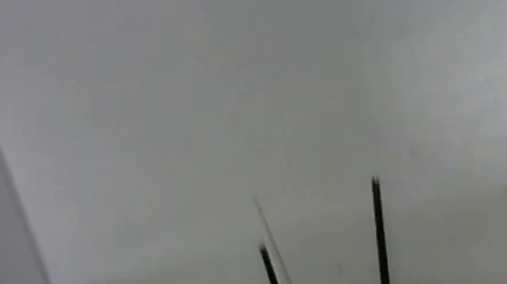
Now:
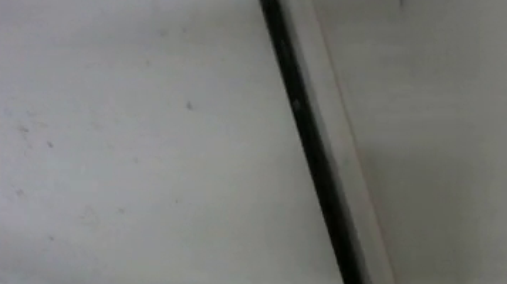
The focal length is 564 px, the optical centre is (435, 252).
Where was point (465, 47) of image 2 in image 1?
[369, 281]
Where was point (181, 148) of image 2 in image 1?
out of view
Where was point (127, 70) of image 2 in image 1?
out of view
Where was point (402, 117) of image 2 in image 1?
out of view
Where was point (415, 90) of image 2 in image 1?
out of view
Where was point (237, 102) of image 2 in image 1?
out of view
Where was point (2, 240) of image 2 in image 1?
out of view
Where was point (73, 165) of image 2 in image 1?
out of view
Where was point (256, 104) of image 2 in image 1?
out of view
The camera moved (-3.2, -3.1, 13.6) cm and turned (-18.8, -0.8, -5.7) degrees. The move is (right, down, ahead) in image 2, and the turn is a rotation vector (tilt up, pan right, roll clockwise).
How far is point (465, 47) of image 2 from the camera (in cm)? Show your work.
In image 1: (369, 281)
Lens distortion: small
With the camera's turn undone = (369, 281) rotated by (18.8, 0.8, 5.7) degrees = (381, 85)
Disparity in x = 381 - 465 = -84 px
Pixels from centre = 381 - 435 = -54 px
Depth = (focal length · move right - pixels from centre · move ahead) / disparity = (564 · (-3.2) - (-54) · 13.6) / (-84) = (-1804.8 - (-734.4)) / (-84) = -1070.4 / (-84) = 12.7 cm
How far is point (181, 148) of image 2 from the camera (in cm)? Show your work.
In image 1: out of view, so can't triangulate
Depth by eye ≈ 14.6 cm
